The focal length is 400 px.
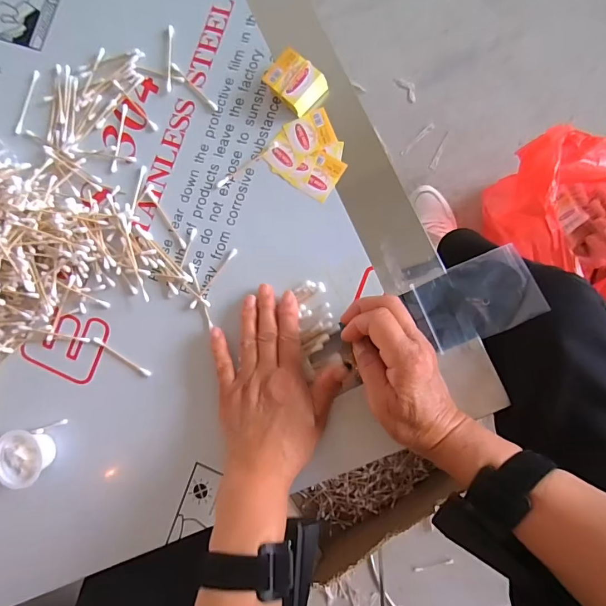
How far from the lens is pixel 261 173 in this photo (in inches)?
15.73

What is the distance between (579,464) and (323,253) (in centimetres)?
26.5

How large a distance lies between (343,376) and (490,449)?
0.125 m

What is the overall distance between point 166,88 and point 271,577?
0.457 m

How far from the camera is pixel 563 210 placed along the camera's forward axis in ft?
2.257

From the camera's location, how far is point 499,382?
1.140 ft

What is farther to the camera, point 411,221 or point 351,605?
point 351,605

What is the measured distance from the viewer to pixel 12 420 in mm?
425

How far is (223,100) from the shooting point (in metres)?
0.411

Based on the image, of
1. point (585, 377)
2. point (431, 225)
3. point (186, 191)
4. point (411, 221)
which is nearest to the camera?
point (585, 377)

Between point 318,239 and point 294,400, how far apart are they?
15.2 centimetres

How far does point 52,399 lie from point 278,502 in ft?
0.872

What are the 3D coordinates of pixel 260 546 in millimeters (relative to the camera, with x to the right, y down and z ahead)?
(-30, 176, 291)

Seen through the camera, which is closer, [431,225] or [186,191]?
[186,191]

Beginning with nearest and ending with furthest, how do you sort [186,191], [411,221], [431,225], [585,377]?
1. [585,377]
2. [411,221]
3. [186,191]
4. [431,225]

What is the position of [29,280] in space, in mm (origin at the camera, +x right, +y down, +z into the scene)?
(-271, -22, 398)

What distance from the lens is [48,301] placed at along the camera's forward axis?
0.410 metres

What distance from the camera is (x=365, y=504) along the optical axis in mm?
734

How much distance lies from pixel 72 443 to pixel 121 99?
36.3 cm

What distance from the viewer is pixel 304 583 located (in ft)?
1.064

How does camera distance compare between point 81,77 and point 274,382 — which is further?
point 81,77

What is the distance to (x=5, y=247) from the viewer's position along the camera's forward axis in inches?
14.91

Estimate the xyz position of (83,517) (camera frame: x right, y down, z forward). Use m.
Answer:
(-0.222, 0.217, 0.407)
